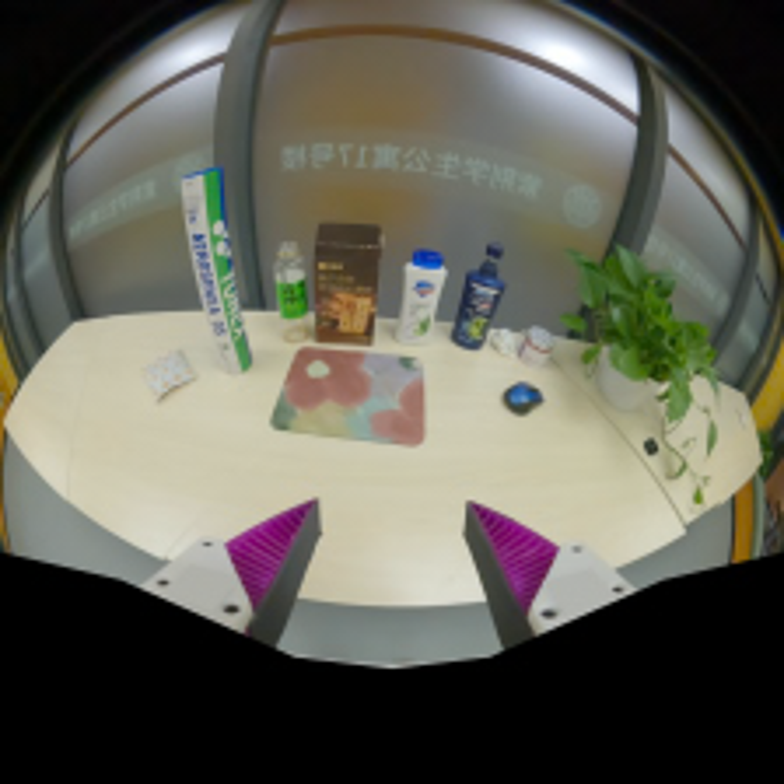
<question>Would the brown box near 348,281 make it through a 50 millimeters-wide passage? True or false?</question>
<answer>false</answer>
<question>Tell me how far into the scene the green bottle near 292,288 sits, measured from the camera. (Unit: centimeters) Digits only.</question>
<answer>52.6</answer>
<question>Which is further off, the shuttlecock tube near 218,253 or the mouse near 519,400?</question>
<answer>mouse</answer>
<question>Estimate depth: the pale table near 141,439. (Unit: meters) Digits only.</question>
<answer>0.412</answer>
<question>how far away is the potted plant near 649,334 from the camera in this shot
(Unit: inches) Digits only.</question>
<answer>17.7</answer>
